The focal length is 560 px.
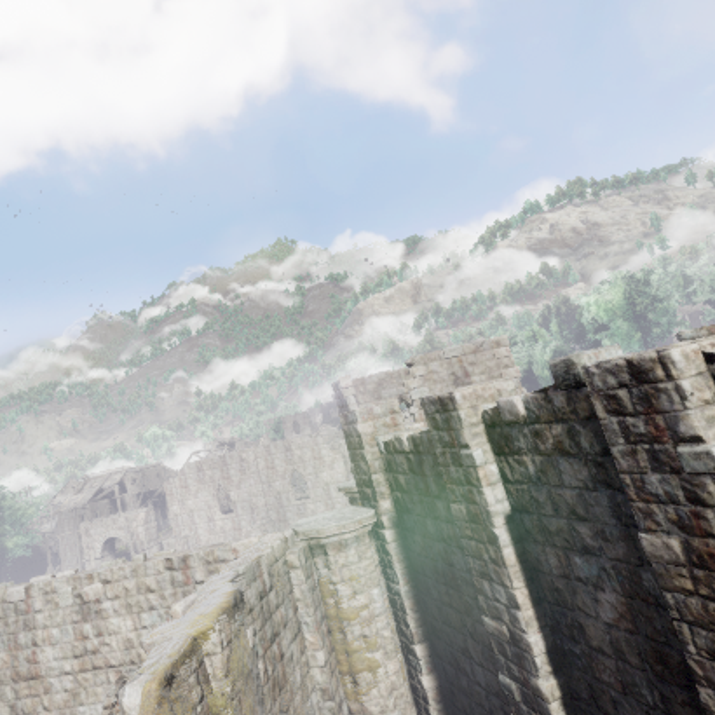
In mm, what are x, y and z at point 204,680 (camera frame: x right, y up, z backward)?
(-2348, -4829, -8539)

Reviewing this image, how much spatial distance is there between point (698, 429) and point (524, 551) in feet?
15.1

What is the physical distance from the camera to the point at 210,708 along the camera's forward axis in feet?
27.8

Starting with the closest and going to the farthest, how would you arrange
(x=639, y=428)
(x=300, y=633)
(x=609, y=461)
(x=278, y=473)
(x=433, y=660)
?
1. (x=639, y=428)
2. (x=609, y=461)
3. (x=300, y=633)
4. (x=433, y=660)
5. (x=278, y=473)

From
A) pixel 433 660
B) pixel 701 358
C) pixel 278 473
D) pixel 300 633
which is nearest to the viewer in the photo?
pixel 701 358

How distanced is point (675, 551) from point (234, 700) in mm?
6442

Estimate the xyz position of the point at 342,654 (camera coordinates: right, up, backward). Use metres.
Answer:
(-0.49, -7.13, -14.13)

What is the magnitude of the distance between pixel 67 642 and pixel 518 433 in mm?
13161

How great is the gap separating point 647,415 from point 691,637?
2484mm

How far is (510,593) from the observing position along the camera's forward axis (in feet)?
32.9

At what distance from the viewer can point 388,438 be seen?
48.2 feet

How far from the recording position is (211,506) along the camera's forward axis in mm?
56209

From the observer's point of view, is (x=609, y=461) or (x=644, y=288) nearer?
(x=609, y=461)

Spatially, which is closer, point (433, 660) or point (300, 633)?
point (300, 633)

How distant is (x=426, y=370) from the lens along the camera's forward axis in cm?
2187

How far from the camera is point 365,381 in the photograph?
27.0 metres

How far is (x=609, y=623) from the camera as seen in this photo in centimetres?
869

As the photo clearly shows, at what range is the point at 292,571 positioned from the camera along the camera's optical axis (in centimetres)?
1349

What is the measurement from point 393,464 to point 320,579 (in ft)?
11.2

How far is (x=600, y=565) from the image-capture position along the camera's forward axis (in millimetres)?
8589

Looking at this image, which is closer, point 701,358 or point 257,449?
point 701,358

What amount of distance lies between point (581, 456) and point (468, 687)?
24.0 ft

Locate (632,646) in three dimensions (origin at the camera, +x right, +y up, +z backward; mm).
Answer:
(3597, -3849, -8401)
